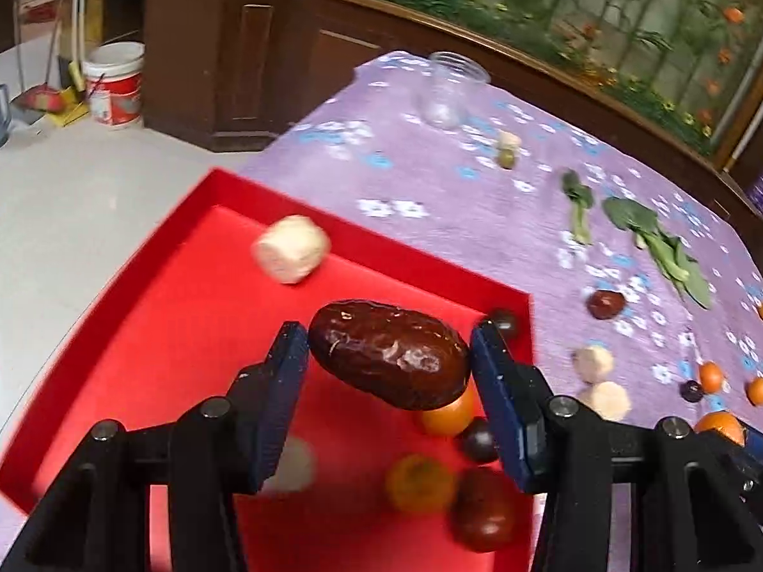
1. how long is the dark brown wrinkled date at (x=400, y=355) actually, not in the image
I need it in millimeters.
around 51 millimeters
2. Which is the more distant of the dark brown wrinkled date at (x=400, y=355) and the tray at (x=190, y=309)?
The tray, it's more distant.
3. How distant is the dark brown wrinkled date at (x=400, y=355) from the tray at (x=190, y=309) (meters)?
0.146 meters or so.
